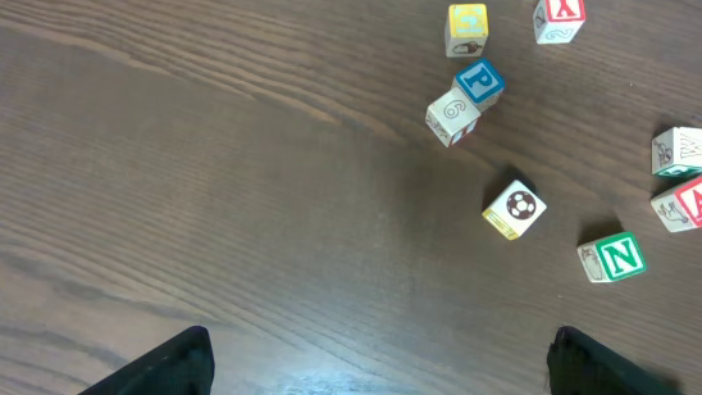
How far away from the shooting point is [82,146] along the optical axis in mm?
376

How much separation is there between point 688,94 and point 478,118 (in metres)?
0.18

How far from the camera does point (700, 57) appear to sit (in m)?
0.34

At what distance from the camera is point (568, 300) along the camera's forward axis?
0.31 metres

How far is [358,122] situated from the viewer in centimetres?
35.5

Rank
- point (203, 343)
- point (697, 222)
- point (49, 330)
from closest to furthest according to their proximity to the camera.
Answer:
point (203, 343), point (697, 222), point (49, 330)

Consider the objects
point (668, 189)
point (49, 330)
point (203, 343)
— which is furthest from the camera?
point (49, 330)

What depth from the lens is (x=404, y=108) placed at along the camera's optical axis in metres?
0.35

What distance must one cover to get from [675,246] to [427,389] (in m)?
0.22

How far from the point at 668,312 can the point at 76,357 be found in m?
0.46

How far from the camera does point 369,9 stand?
1.244 ft

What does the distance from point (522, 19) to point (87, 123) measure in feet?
1.30

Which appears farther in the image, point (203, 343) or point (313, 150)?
point (313, 150)

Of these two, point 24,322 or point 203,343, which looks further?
point 24,322

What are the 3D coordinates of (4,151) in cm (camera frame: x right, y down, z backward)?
(-30.4, -4.0, -38.2)

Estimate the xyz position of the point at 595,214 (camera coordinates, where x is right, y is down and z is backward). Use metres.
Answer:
(0.195, 0.014, -0.319)

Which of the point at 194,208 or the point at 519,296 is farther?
the point at 194,208

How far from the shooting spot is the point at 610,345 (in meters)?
0.30

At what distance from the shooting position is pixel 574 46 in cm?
35.2

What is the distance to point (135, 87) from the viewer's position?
384 mm

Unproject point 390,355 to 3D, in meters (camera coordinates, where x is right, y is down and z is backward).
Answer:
(0.030, 0.120, -0.311)

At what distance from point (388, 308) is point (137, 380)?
0.26m

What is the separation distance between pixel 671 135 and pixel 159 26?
0.45m
